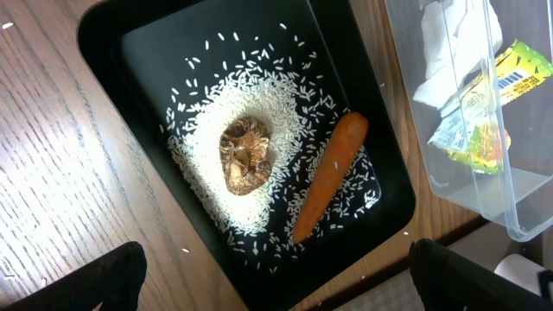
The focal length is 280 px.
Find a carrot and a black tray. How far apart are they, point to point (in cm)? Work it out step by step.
Carrot: pixel (344, 143), depth ≈ 25.2 cm
Black tray: pixel (321, 21), depth ≈ 24.7 cm
Gap across the image ≈ 11.0 cm
Depth gap = 25.2 - 24.7 = 0.5 cm
Total distance = √(gap across the image² + depth gap²) = √(11.0² + 0.5²) = 11.0 cm
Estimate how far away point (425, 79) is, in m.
0.272
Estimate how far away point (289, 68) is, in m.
0.249
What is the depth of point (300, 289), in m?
0.265
